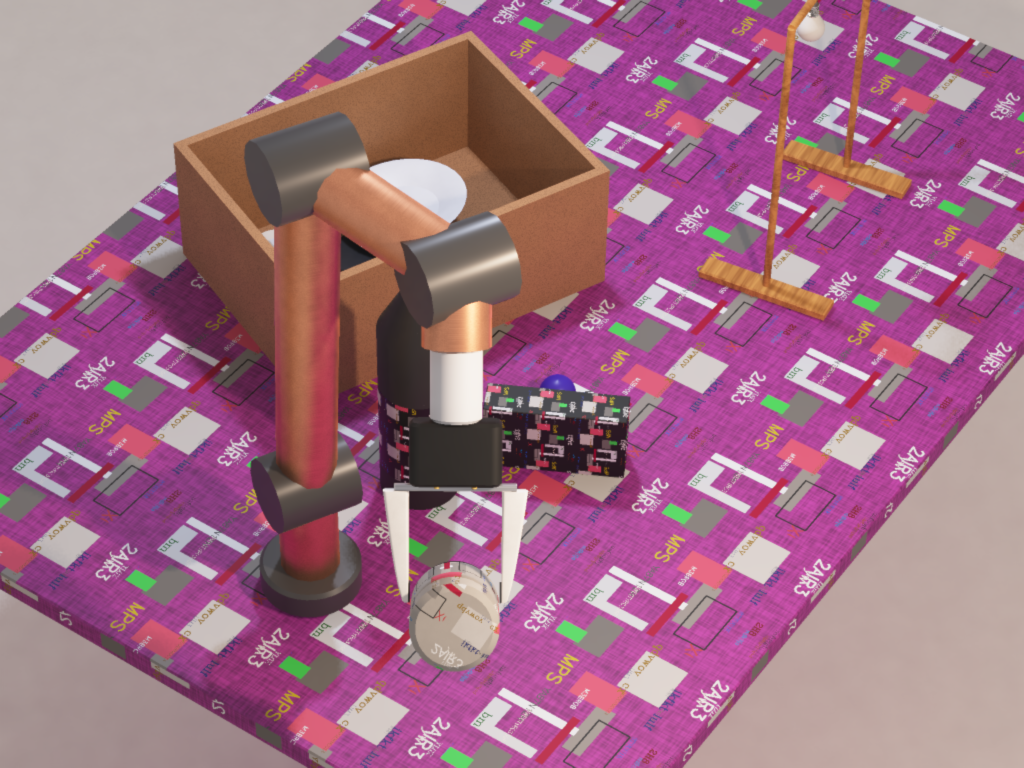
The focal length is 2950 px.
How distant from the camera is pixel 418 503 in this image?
10.486 ft

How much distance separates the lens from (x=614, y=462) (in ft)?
10.58

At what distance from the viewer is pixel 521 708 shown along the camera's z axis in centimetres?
301.0

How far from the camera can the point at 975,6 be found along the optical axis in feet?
16.85

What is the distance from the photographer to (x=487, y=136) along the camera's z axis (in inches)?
140.64

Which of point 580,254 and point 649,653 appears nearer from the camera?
point 649,653

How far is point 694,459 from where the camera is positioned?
3.26 meters

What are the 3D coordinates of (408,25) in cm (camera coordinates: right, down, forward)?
(-13.4, -46.3, 380.8)

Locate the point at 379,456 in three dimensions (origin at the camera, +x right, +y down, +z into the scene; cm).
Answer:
(-14.4, 7.9, 319.9)

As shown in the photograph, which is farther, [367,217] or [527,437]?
[527,437]

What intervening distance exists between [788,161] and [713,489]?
567 millimetres

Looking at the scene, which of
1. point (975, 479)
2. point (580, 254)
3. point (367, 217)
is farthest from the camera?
point (975, 479)

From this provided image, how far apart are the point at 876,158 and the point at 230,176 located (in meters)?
0.80

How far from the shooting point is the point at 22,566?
313.8 cm

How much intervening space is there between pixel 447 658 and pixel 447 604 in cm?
5.0

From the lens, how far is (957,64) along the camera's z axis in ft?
12.36

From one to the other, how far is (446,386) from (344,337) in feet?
2.10
